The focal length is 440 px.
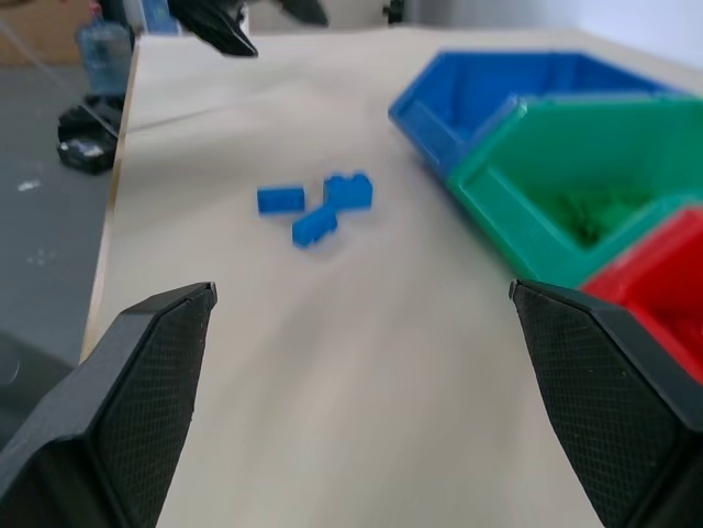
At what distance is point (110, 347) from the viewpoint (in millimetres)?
66

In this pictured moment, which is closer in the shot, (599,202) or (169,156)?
(599,202)

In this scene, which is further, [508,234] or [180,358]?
[508,234]

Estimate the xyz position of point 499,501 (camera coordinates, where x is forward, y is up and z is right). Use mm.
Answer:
(150, -83, 53)

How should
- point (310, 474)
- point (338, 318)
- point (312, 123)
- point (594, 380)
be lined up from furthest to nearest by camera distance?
point (312, 123) → point (338, 318) → point (310, 474) → point (594, 380)

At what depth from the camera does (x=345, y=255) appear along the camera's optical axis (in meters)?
0.26

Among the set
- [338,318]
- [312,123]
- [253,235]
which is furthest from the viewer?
[312,123]

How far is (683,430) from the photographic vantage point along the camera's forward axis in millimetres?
56

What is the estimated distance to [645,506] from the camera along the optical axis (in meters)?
0.06

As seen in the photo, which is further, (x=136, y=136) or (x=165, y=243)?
(x=136, y=136)

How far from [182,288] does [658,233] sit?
18.2 centimetres

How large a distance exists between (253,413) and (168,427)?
0.356 ft

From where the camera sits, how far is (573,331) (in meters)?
0.08

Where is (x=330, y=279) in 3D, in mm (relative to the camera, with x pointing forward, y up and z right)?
(240, -9, -9)

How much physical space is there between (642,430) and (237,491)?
0.13 meters

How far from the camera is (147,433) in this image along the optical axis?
0.07 meters

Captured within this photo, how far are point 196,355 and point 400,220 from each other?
215 mm

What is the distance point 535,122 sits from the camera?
254mm

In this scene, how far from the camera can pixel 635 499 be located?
62 millimetres

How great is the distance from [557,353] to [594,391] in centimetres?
1.2

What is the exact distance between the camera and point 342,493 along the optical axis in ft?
0.50

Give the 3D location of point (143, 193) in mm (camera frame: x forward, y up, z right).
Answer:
(300, 48, -140)
